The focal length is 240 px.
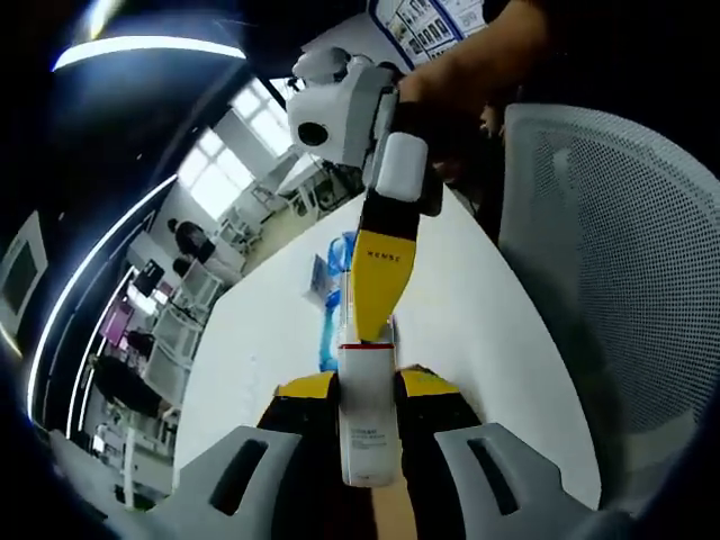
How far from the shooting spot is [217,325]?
839 mm

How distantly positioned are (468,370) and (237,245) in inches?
190.31

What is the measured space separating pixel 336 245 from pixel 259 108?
16.382 ft

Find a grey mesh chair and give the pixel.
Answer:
[630, 281]

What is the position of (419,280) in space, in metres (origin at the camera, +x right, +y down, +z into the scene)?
(0.085, 0.022, 0.394)

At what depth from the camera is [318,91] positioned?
120 millimetres

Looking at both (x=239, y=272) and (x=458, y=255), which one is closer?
(x=458, y=255)

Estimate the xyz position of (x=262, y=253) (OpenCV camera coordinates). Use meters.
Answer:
(-1.774, -0.229, 3.699)

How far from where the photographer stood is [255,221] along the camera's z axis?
4792 millimetres

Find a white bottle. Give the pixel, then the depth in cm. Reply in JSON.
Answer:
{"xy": [366, 433], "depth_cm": 9.2}

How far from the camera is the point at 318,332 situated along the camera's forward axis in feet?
1.498

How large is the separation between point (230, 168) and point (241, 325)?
5055 mm

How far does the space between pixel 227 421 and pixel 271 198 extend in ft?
16.355

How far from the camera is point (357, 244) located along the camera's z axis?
10.3cm

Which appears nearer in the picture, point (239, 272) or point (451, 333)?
point (451, 333)

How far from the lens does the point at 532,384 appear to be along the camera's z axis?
193 mm

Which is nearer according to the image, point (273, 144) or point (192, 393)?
point (192, 393)

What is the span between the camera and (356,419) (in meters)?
0.096

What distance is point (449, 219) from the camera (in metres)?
0.444
